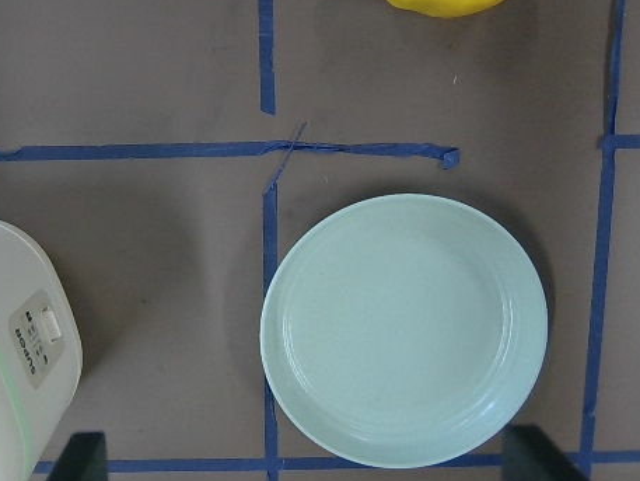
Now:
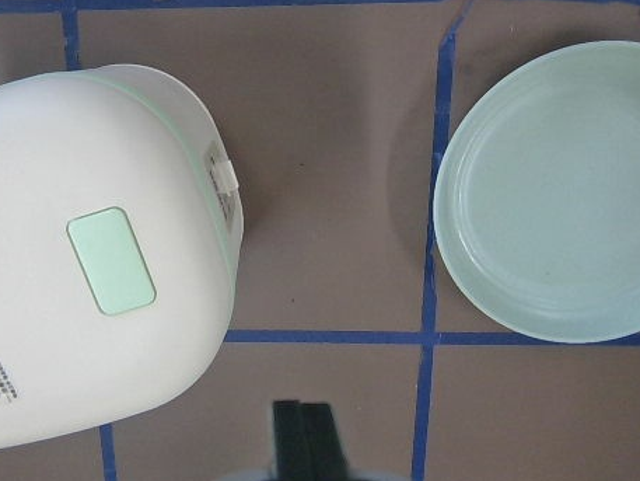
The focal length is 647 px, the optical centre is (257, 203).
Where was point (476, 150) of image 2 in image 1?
[299, 289]
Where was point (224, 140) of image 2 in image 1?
[66, 282]
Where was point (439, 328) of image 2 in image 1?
[281, 454]
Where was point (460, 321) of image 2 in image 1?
[301, 447]
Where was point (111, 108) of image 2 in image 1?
out of view
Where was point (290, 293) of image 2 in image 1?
[138, 424]
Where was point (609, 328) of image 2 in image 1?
[435, 453]
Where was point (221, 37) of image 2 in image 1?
[64, 186]
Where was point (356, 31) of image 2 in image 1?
[187, 181]
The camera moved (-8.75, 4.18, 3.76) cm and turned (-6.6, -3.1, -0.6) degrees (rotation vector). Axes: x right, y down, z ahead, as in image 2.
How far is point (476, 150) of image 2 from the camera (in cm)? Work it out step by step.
Same point in image 1: (299, 289)
Lens distortion: small
Corrected for the turn = (299, 289) rotated by (6.6, 3.1, 0.6) degrees = (333, 215)
Parallax in x = 333 − 476 = -143 px
Pixels from centre = 333 − 257 = 76 px
Depth = (focal length × move right − pixels from centre × move ahead) / parallax = (647 × (-8.75) − 76 × 3.76) / (-143) = (-5661.25 − 285.76) / (-143) = -5947.01 / (-143) = 41.6 cm
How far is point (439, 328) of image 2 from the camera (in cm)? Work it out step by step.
Same point in image 1: (281, 454)
Lens distortion: small
Corrected for the turn = (281, 454) rotated by (6.6, 3.1, 0.6) degrees = (313, 373)
Parallax in x = 313 − 439 = -126 px
Pixels from centre = 313 − 257 = 56 px
Depth = (focal length × move right − pixels from centre × move ahead) / parallax = (647 × (-8.75) − 56 × 3.76) / (-126) = (-5661.25 − 210.56) / (-126) = -5871.81 / (-126) = 46.6 cm
